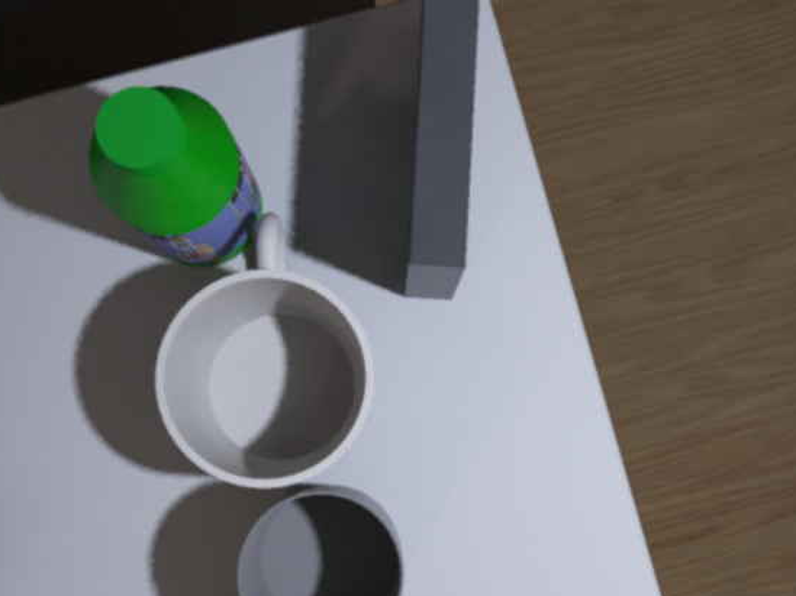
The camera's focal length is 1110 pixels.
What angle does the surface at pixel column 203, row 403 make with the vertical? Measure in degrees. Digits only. 13
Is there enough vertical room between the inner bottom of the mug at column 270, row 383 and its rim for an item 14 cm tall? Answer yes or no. no
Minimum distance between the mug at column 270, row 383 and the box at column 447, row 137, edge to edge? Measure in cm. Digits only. 3
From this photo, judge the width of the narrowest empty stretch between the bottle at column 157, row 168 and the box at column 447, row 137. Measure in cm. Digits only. 7
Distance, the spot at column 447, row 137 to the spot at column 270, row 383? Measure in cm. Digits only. 16
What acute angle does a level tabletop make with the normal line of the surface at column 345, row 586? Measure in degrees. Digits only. 90
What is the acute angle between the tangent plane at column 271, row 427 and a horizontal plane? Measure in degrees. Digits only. 0
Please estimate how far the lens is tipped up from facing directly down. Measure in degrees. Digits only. 7
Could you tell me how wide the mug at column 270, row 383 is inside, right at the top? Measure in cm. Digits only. 8
